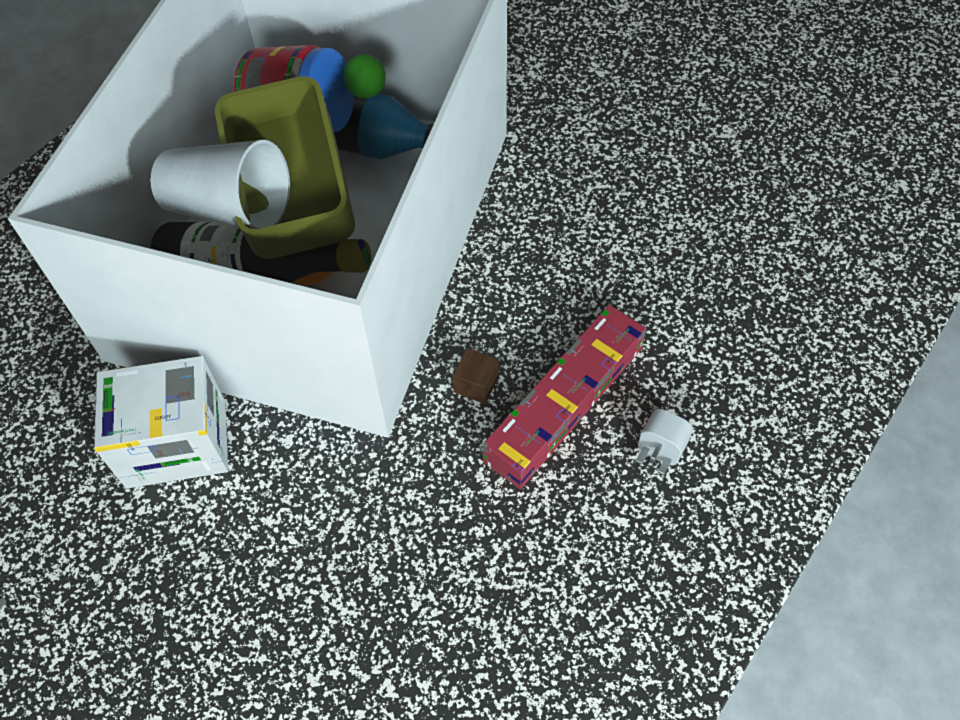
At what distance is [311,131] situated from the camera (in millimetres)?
914

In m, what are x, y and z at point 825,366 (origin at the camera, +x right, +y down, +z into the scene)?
(0.336, 0.006, 0.956)

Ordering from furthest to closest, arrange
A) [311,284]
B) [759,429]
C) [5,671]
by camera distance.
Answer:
[311,284] > [759,429] > [5,671]

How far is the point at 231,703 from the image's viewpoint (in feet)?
2.631

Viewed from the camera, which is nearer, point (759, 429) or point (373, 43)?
point (759, 429)

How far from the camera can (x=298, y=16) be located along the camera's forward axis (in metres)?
1.055

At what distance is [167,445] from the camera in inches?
33.34

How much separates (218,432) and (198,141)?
339 mm

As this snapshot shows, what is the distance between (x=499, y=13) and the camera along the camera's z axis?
0.943 metres

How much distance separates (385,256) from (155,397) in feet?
0.824

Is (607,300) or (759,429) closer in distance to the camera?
(759,429)

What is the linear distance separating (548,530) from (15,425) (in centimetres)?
51.6

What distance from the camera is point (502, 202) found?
106.9cm

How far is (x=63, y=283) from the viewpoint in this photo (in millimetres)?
854

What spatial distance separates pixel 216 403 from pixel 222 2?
1.404 feet

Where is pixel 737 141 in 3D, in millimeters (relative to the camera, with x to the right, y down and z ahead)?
(291, -247, 1109)

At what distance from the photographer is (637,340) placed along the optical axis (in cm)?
93.5
